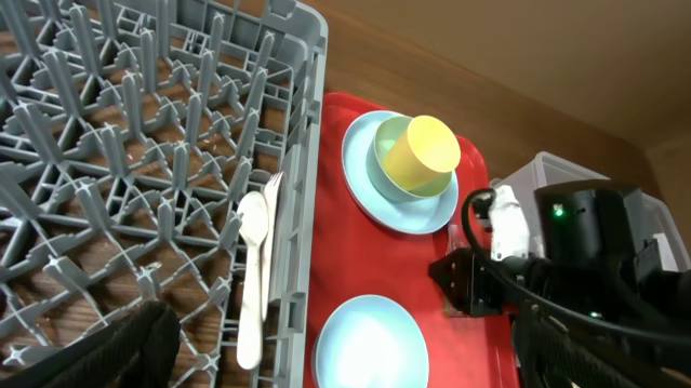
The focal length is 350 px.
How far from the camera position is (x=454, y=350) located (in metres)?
0.417

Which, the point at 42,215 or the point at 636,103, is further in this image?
the point at 636,103

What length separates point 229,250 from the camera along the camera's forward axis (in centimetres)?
33.7

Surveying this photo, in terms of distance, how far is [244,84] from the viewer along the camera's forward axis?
1.373ft

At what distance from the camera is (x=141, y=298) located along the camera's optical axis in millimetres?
303

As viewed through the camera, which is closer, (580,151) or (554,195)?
(554,195)

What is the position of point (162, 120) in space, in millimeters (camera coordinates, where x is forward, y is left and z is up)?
(362, 190, 76)

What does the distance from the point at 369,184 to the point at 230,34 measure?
0.838 feet

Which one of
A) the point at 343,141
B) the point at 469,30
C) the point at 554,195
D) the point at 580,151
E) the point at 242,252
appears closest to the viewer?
the point at 554,195

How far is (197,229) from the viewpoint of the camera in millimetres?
340

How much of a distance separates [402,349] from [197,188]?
27.0 cm

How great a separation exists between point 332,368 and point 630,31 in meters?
0.721

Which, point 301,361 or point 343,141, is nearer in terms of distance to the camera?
point 301,361

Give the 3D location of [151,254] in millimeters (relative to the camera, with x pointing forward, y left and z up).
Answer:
(319, 177, -55)

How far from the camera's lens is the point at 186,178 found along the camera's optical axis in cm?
32.8

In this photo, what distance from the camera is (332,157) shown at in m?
0.455

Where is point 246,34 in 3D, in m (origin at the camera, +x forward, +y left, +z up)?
(0.438, 0.124, 0.200)

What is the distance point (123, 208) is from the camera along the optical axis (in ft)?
1.019

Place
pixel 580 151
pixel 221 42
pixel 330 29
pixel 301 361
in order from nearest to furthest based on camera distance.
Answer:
pixel 301 361, pixel 221 42, pixel 330 29, pixel 580 151

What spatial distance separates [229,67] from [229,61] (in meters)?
0.030

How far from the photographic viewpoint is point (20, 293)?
0.893ft

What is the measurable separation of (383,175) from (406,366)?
217mm

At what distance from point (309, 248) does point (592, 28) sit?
63.7 centimetres
